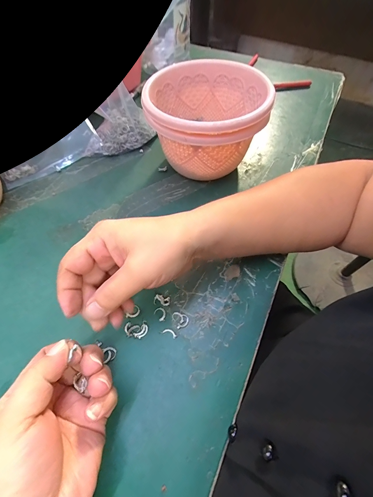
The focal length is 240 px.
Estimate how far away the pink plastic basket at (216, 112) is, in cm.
31.7
